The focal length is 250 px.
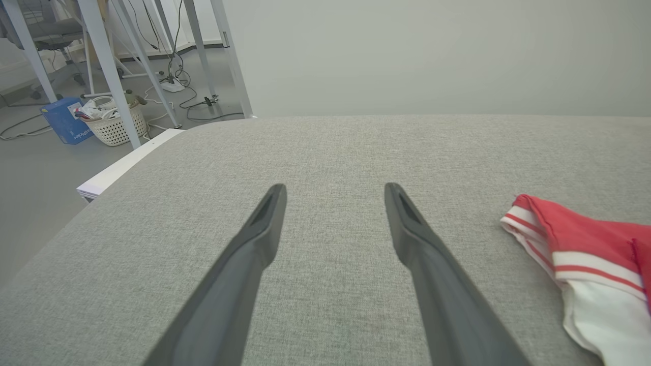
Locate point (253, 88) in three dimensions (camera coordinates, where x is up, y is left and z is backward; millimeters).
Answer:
(226, 192, -653)

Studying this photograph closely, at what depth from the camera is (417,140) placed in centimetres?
30.7

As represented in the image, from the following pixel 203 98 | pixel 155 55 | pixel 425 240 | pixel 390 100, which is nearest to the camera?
pixel 425 240

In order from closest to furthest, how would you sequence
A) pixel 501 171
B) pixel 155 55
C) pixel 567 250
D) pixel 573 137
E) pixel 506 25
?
pixel 567 250 → pixel 501 171 → pixel 573 137 → pixel 506 25 → pixel 155 55

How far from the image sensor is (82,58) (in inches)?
75.85

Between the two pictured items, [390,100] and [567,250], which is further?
[390,100]

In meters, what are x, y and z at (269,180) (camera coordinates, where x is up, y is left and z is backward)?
(-0.006, 0.061, -0.268)

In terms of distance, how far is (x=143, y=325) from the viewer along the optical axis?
16.4 cm

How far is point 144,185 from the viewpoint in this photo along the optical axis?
29.7cm

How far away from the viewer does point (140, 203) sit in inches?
10.54

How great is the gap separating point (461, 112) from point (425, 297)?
2.044 ft

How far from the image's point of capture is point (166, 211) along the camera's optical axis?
25.0cm

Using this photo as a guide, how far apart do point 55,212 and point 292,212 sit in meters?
1.181

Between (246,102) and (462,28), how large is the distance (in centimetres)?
53.9

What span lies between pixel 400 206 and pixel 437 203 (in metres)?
0.149

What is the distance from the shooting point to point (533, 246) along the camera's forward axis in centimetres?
17.4

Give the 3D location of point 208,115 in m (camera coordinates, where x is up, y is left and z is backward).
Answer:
(0.329, 0.650, -1.372)

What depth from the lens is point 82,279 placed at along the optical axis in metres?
0.197

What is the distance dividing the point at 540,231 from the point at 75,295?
359mm

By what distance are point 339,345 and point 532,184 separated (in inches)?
8.76

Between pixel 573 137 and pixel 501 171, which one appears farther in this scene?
pixel 573 137

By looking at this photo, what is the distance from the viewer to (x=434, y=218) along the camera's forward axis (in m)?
0.206

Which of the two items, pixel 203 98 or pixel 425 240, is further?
pixel 203 98
